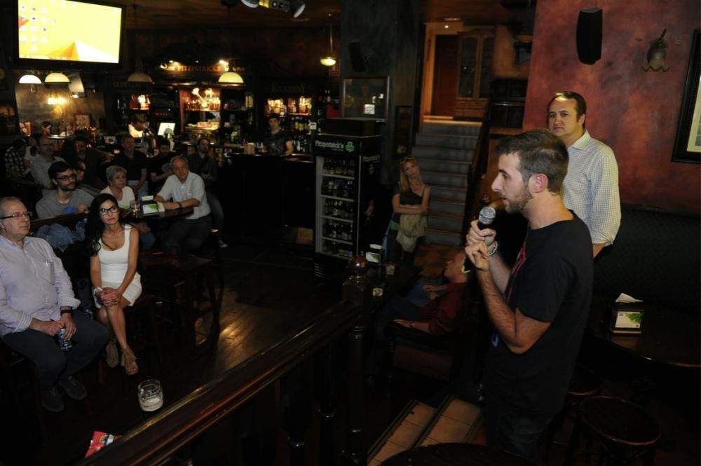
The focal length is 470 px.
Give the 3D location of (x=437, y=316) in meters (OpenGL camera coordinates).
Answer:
(0.61, -0.58, -3.29)

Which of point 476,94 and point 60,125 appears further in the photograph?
point 60,125

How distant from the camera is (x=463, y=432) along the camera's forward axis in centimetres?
309

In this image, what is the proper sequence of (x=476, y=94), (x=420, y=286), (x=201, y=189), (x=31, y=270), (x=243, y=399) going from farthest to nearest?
(x=476, y=94), (x=201, y=189), (x=420, y=286), (x=31, y=270), (x=243, y=399)

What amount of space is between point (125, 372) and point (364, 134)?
376cm

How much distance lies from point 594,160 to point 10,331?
3.86m

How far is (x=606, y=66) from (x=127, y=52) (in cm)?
1274

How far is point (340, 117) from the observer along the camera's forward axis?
7.84m

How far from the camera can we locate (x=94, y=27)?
5.47 metres

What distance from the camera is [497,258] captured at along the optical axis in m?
2.11

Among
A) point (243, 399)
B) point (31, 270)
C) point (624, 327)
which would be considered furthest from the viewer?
point (31, 270)

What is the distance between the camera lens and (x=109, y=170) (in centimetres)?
524

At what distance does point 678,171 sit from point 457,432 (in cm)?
258

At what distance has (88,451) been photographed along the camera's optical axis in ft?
5.79

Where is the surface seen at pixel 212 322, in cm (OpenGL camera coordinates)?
(-139, -91, -479)

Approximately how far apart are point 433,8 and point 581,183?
6.35m

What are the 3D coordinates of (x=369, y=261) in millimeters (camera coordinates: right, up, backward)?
(153, -236, -3883)

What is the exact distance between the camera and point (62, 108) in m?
13.4

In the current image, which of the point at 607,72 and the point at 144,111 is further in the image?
the point at 144,111

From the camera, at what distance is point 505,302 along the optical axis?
178 centimetres

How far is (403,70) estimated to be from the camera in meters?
7.18

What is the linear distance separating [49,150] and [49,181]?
0.56 m

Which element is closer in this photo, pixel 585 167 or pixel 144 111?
pixel 585 167
